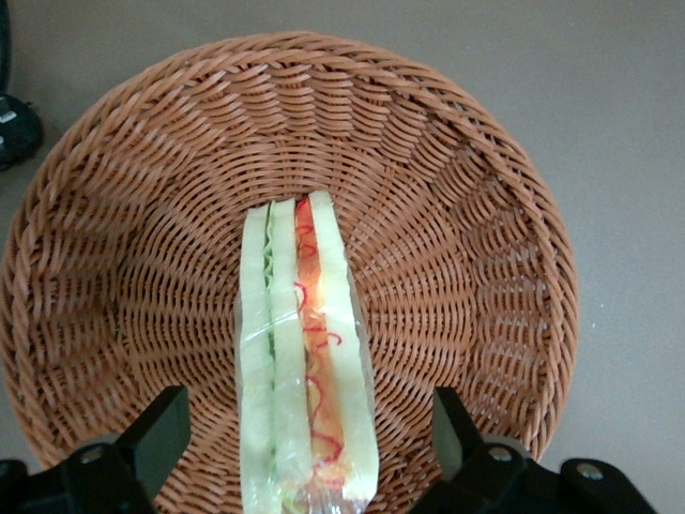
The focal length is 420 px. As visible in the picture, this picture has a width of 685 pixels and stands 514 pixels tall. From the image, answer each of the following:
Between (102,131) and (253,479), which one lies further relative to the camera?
(102,131)

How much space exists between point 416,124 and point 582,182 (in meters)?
0.13

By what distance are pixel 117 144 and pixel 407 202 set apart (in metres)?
0.16

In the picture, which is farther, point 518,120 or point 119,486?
point 518,120

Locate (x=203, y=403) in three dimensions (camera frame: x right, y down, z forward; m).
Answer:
(-0.087, 0.086, 0.253)

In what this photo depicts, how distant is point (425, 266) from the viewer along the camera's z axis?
24.5cm

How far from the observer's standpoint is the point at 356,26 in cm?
24.7

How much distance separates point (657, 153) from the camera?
0.26m

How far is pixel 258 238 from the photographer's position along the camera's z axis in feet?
0.69

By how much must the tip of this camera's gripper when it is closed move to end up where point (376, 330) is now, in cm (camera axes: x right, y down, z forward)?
(3.0, -1.2, 8.3)

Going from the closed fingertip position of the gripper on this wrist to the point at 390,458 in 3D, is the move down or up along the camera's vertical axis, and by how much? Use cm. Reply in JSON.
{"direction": "down", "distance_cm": 7.2}

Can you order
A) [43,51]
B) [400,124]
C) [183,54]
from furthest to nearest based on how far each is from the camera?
[43,51] > [400,124] > [183,54]

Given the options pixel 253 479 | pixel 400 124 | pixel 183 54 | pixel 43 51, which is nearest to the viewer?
pixel 253 479

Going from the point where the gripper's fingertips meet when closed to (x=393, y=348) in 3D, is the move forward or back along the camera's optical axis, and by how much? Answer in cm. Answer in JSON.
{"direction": "forward", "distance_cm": 8.5}

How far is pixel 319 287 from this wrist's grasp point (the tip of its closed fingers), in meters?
0.05

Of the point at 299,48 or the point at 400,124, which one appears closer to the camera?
the point at 299,48

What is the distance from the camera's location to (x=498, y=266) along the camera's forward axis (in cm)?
23.2

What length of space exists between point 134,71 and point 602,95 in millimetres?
286

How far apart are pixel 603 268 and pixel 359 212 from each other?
16.6 centimetres

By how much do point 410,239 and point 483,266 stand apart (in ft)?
0.15

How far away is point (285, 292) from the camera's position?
0.18 metres

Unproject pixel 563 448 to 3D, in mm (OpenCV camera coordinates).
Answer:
(149, 127, 282)

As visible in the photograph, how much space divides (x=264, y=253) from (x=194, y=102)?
84mm

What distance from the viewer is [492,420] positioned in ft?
0.77

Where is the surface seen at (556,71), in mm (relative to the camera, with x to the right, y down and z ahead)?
(130, -118, 255)

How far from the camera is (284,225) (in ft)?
0.69

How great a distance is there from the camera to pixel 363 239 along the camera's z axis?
0.24 meters
